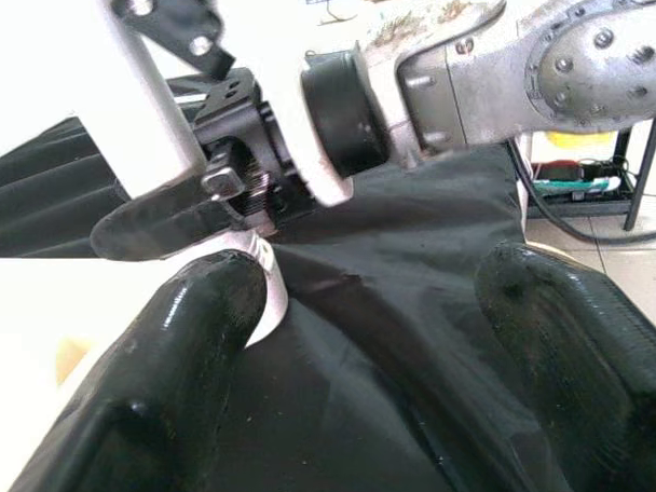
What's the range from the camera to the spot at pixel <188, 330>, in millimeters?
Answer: Around 69 millimeters.
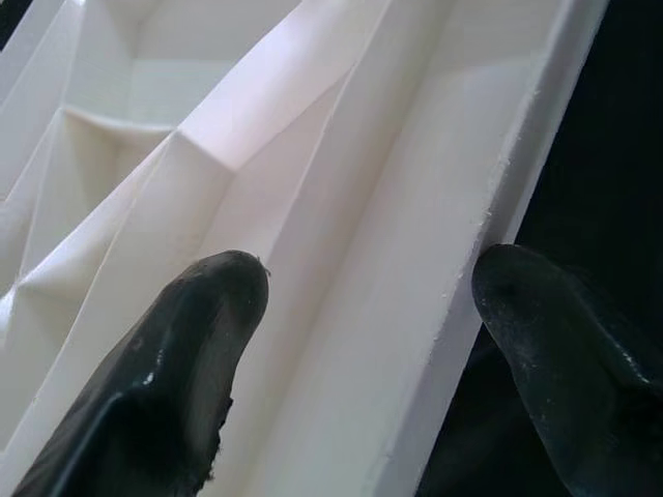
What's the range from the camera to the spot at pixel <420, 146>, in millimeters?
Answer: Around 138 millimeters.
